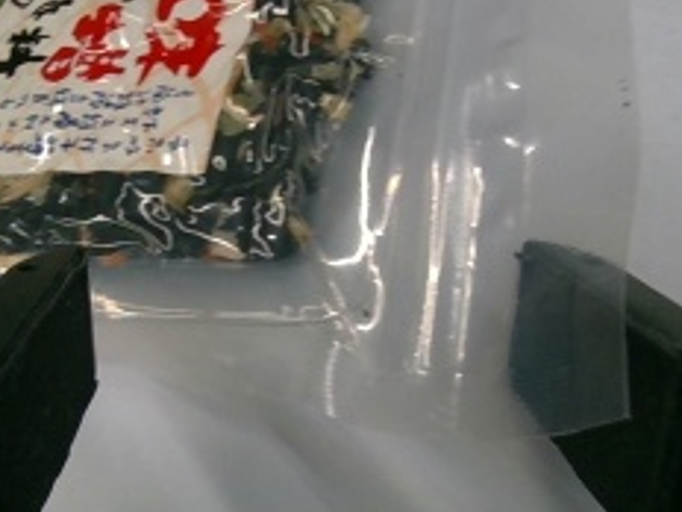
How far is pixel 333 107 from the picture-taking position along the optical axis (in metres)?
0.13

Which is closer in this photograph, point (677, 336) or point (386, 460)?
point (677, 336)

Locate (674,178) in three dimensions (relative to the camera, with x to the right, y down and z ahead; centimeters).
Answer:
(5.8, -1.4, 12.1)

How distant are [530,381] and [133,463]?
0.07 meters

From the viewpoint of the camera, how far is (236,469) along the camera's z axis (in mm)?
111

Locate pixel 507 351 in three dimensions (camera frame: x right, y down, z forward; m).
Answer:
(0.024, 0.014, 0.097)

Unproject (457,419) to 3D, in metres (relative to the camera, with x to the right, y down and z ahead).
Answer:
(0.018, 0.026, 0.108)

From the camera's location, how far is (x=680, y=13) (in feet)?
0.46

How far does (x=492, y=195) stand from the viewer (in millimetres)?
126

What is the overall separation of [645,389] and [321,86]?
3.22 inches

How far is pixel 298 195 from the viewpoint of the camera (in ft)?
0.39

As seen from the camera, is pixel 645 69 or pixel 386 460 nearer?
pixel 386 460

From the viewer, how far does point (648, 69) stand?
0.13 meters

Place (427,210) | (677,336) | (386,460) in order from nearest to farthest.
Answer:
(677,336), (386,460), (427,210)

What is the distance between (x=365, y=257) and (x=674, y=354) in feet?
0.20

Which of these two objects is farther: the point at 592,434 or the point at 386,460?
the point at 386,460

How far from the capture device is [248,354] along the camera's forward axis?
12.1 cm

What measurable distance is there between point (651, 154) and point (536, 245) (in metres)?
0.04

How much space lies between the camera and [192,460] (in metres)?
0.11

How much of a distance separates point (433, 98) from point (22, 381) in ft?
0.34

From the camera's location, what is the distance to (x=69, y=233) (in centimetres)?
12.4

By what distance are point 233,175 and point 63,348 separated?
5.3cm

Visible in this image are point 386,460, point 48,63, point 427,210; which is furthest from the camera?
point 48,63
